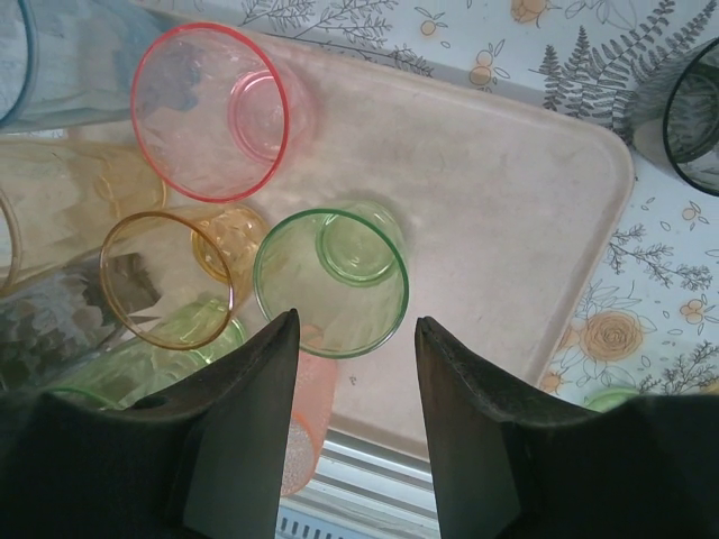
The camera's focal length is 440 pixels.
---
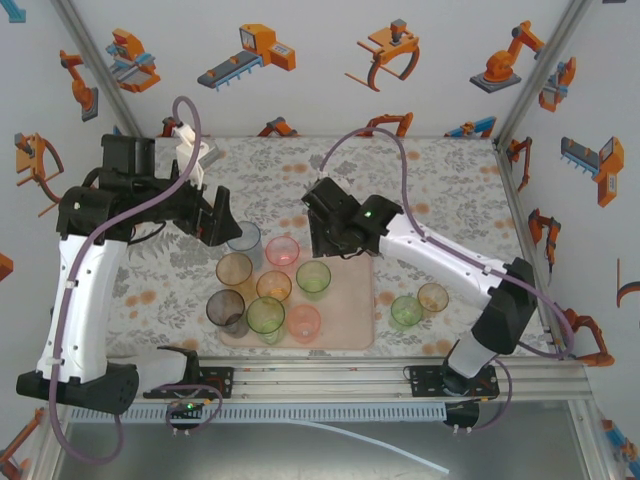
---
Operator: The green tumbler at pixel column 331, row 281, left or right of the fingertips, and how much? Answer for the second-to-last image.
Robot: left: 2.1 centimetres
